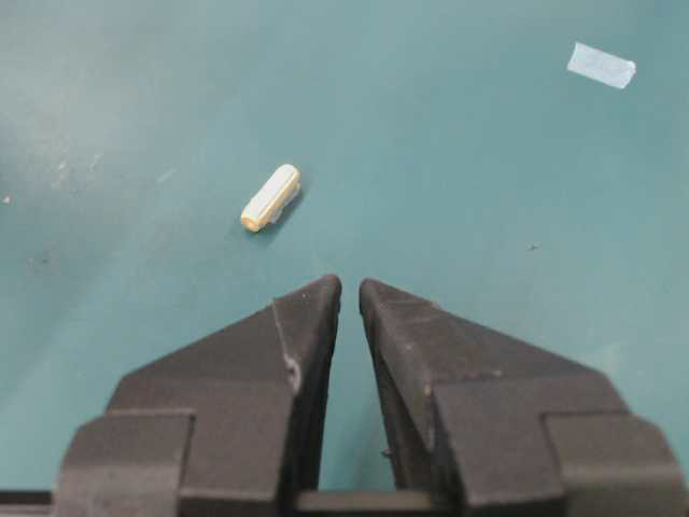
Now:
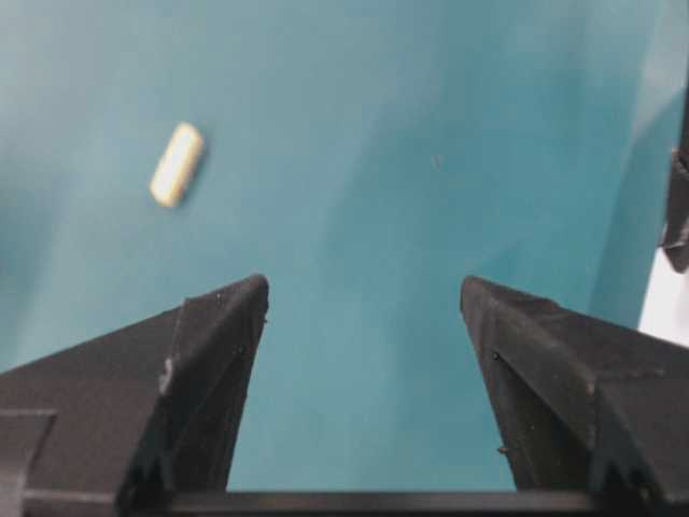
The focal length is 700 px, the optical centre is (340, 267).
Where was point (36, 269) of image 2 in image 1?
[92, 268]
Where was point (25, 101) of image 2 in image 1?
[126, 115]
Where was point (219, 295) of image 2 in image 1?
on the gripper
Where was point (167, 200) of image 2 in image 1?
[254, 224]
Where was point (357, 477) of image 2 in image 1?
out of view
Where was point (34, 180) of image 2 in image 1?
[116, 184]
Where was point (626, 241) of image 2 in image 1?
out of view
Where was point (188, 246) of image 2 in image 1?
[265, 278]
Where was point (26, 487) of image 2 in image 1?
on the gripper
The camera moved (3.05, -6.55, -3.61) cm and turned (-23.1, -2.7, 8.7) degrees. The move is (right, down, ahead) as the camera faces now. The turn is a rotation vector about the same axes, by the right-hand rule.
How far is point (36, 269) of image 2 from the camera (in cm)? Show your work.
Match in image 1: (92, 268)
Lens distortion: small
With the camera's turn undone = (92, 268) rotated by (23.1, 2.7, -8.7) degrees = (93, 12)
Shift in y = 12 - 269 = -257 px
Pixels from centre = 12 - 267 = -255 px
Depth = (focal length * move down - pixels from centre * move ahead) / shift = (700 * (-6.55) - (-255) * (-3.61)) / (-257) = (-4585 - 920.55) / (-257) = -5505.55 / (-257) = 21.4 cm
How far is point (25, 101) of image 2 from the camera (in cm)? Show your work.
Match in image 1: (126, 115)
Lens distortion: small
With the camera's turn undone = (126, 115) rotated by (23.1, 2.7, -8.7) degrees = (79, -181)
Shift in y = -181 - 101 = -282 px
Pixels from centre = -181 - 267 = -448 px
Depth = (focal length * move down - pixels from centre * move ahead) / shift = (700 * (-6.55) - (-448) * (-3.61)) / (-282) = (-4585 - 1617.28) / (-282) = -6202.28 / (-282) = 22.0 cm
